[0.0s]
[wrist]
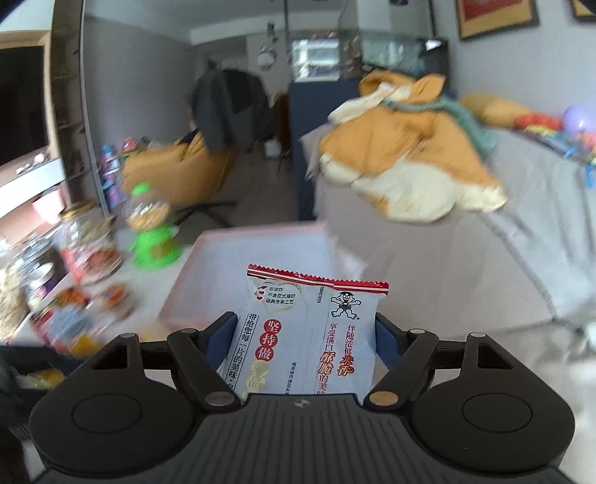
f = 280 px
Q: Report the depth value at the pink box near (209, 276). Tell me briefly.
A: Maybe 403 millimeters.
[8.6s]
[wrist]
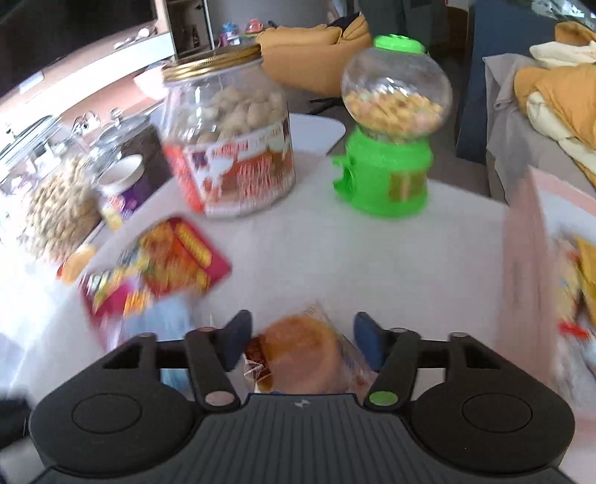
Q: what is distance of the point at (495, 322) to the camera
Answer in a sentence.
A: It's 157 millimeters away.
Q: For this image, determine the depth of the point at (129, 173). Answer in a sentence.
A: The point at (129, 173) sits about 350 millimeters away.
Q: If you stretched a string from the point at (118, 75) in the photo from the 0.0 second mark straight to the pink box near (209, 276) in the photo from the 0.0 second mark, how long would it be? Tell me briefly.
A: 3405 millimeters
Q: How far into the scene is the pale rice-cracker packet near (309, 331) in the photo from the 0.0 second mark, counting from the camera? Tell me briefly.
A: Around 119 millimeters.
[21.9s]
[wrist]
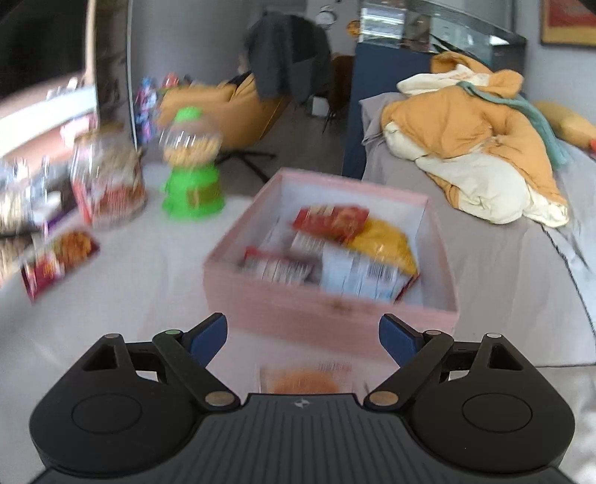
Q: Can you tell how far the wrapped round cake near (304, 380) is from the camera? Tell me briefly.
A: Somewhere near 185 millimeters.
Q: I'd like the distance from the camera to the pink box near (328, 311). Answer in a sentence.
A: The camera is 195 millimeters from the pink box near (328, 311).
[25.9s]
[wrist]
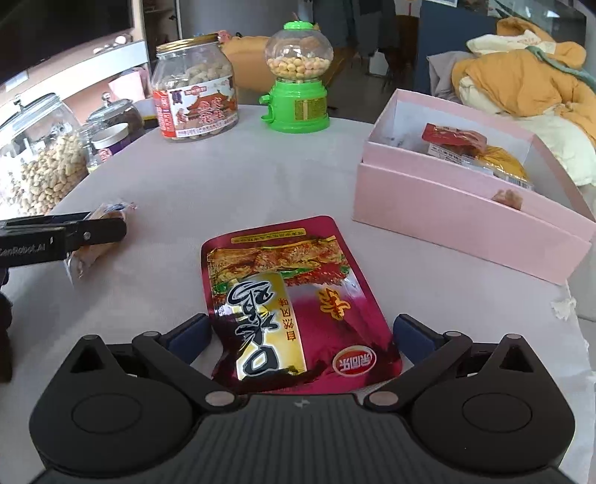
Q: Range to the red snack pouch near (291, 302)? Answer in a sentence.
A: It's 132 millimeters away.
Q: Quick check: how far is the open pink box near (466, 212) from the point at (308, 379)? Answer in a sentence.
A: They're about 148 millimeters apart.
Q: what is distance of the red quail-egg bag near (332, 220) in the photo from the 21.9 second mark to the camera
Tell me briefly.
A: Maybe 304 millimeters.
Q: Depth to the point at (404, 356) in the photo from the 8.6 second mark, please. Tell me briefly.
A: Roughly 74 millimeters from the viewpoint.
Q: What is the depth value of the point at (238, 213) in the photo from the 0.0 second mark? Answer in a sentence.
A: The camera is 2049 millimeters from the point at (238, 213) in the photo from the 0.0 second mark.
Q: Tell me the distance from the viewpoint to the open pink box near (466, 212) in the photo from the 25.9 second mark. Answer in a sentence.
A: It's roughly 166 millimeters from the lens.
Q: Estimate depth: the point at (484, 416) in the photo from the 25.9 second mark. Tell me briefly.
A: Looks like 43 millimeters.
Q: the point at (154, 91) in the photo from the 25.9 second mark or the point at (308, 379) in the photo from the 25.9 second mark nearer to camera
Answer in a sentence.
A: It looks like the point at (308, 379) in the photo from the 25.9 second mark is nearer.
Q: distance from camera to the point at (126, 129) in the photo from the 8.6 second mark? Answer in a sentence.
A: It's 425 millimeters away.
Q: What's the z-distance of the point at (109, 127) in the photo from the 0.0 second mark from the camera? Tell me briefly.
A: Maybe 2297 millimeters.
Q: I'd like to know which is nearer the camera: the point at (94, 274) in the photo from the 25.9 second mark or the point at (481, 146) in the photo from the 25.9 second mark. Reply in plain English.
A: The point at (94, 274) in the photo from the 25.9 second mark, it seems.
